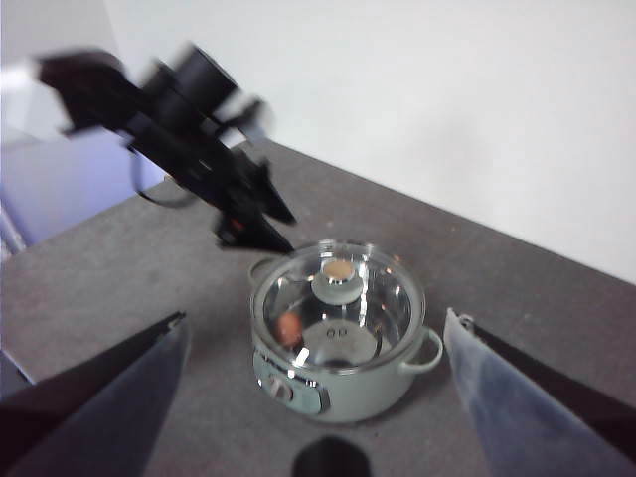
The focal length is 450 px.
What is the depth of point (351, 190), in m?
1.051
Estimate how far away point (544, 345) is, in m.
0.713
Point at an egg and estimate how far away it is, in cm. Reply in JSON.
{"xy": [289, 328], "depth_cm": 65.3}
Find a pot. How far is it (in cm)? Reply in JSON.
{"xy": [338, 384], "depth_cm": 53.6}
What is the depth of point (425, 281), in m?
0.822
